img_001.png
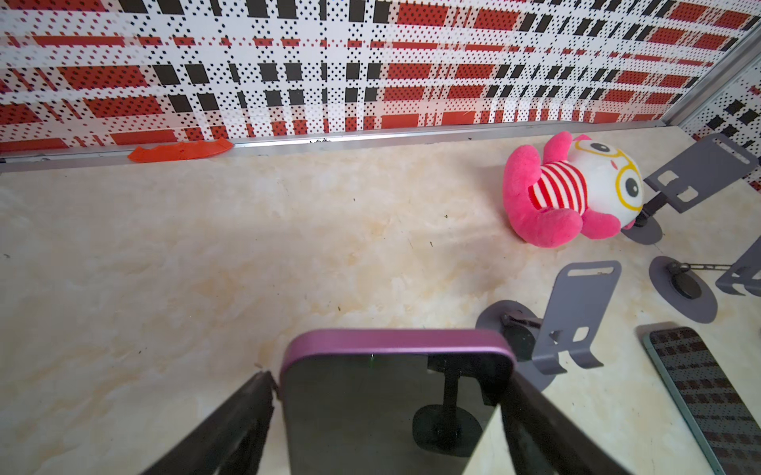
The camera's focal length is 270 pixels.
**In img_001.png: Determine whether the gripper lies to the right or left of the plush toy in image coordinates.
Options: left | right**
left

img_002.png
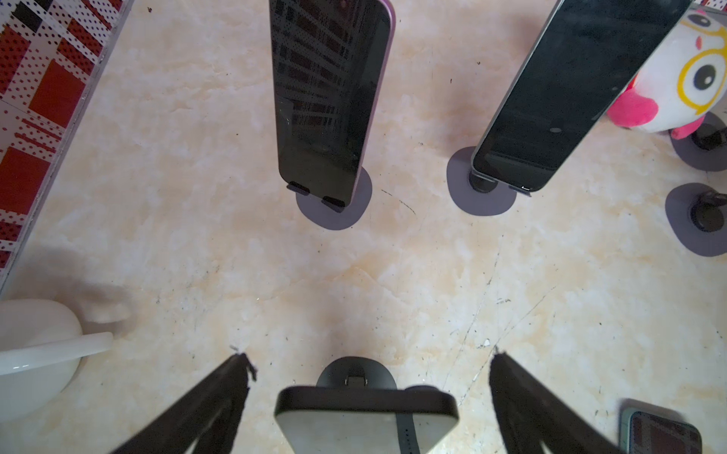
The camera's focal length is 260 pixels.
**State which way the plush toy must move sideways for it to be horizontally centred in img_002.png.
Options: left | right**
left

